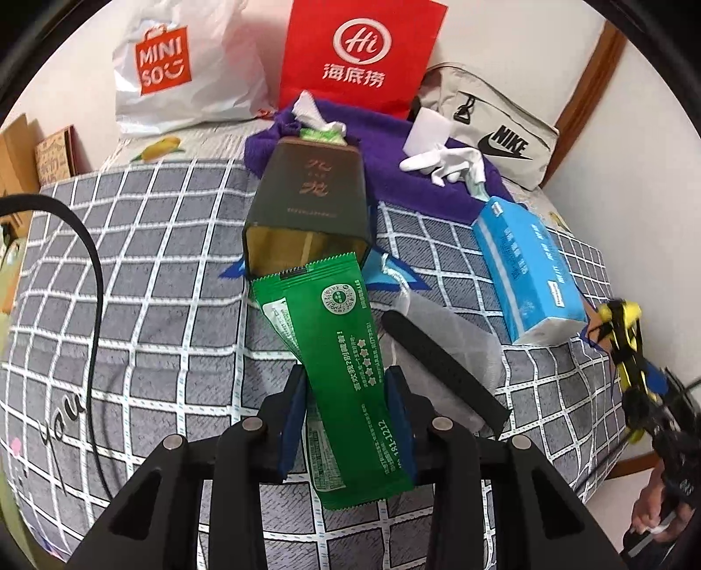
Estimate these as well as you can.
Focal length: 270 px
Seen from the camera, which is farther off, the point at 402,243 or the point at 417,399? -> The point at 402,243
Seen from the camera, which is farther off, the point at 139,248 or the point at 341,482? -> The point at 139,248
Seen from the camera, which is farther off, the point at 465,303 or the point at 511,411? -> The point at 465,303
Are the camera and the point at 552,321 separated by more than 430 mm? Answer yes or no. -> No
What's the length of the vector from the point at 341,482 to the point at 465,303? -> Approx. 189 mm
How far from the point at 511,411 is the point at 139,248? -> Approx. 350 mm
